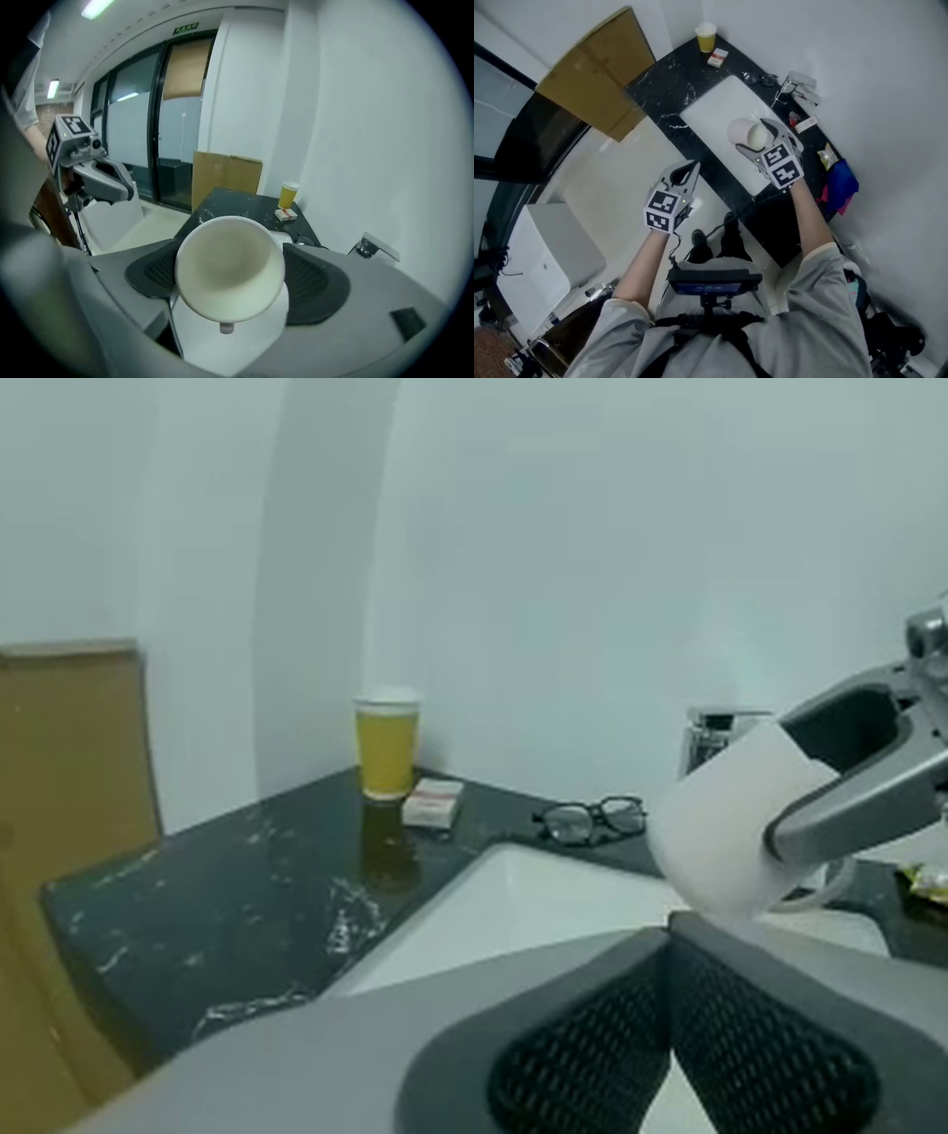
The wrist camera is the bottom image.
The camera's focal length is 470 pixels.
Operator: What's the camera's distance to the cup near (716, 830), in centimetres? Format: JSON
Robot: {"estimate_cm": 19.4}
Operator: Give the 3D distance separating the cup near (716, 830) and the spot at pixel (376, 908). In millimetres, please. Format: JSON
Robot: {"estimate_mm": 321}
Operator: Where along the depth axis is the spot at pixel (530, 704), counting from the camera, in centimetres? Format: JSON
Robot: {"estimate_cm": 65.4}
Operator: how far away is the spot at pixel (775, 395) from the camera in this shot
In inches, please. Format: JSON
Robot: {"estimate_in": 15.5}
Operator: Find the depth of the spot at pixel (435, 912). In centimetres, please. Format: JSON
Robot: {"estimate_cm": 46.2}
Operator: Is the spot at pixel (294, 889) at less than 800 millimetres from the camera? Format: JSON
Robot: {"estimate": true}
